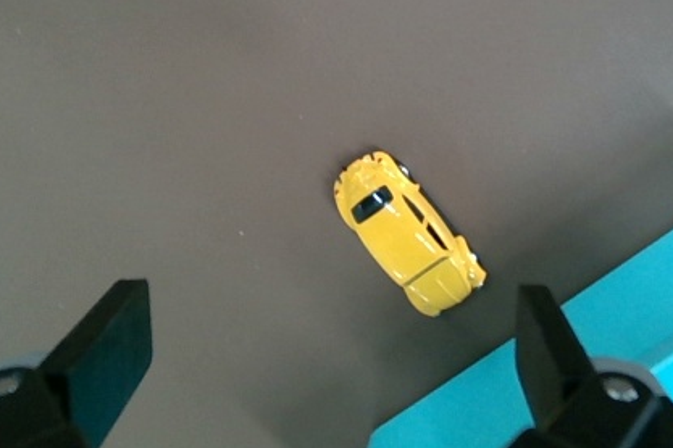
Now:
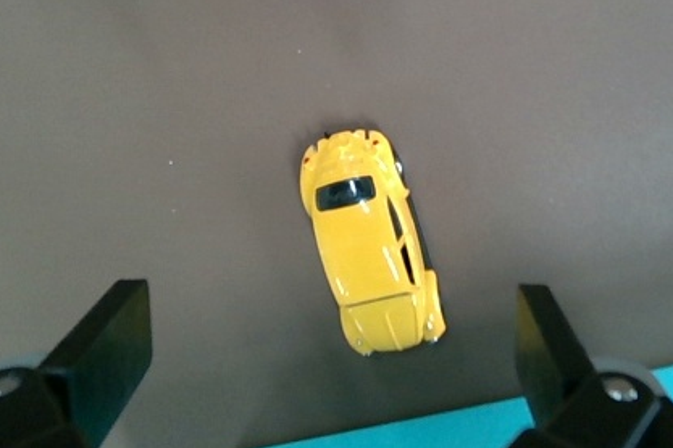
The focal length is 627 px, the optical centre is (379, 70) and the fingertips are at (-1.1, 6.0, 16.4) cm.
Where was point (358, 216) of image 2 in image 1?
[388, 217]
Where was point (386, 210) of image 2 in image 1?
[405, 205]
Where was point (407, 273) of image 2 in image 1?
[439, 244]
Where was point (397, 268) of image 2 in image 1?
[430, 243]
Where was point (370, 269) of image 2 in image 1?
[411, 252]
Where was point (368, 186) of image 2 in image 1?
[386, 192]
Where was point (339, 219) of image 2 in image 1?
[376, 224]
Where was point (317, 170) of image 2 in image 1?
[346, 195]
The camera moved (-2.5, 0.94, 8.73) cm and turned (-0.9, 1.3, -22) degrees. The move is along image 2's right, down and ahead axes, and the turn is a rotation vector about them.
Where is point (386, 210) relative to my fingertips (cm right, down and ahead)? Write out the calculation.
Match in image 1: (405, 205)
Lens distortion: small
Corrected for the turn = (405, 205) rotated by (0.9, -1.3, 22) degrees = (341, 192)
Disparity in x = 341 − 386 = -45 px
Pixels from centre = 341 − 379 = -38 px
Depth = (focal length × move right − pixels from centre × move ahead) / disparity = (627 × (-2.5) − (-38) × 8.73) / (-45) = (-1567.5 − (-331.74)) / (-45) = -1235.76 / (-45) = 27.5 cm
Right of the camera = (x − centre x) × depth / focal length = (386 − 379) × 27.5 / 627 = 0.3 cm
Down from the camera = (y − centre y) × depth / focal length = (210 − 70) × 27.5 / 627 = 6.1 cm
From the fingertips = (right, down, depth) − fingertips = (0.3, 6.1, 27.5) − (-1.1, 6.0, 16.4) = (1.4, 0.1, 11.1) cm
Between the fingers? no
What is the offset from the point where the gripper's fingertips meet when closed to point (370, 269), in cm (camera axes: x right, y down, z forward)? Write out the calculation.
Match in image 1: (411, 252)
Lens distortion: small
Corrected for the turn = (411, 252) rotated by (0.9, -1.3, 22) degrees = (329, 238)
Disparity in x = 329 − 370 = -41 px
Pixels from centre = 329 − 379 = -50 px
Depth = (focal length × move right − pixels from centre × move ahead) / disparity = (627 × (-2.5) − (-50) × 8.73) / (-41) = (-1567.5 − (-436.5)) / (-41) = -1131 / (-41) = 27.6 cm
Right of the camera = (x − centre x) × depth / focal length = (370 − 379) × 27.6 / 627 = -0.4 cm
Down from the camera = (y − centre y) × depth / focal length = (269 − 70) × 27.6 / 627 = 8.8 cm
From the fingertips = (right, down, depth) − fingertips = (-0.4, 8.8, 27.6) − (-1.1, 6.0, 16.4) = (0.7, 2.8, 11.2) cm
Between the fingers? no
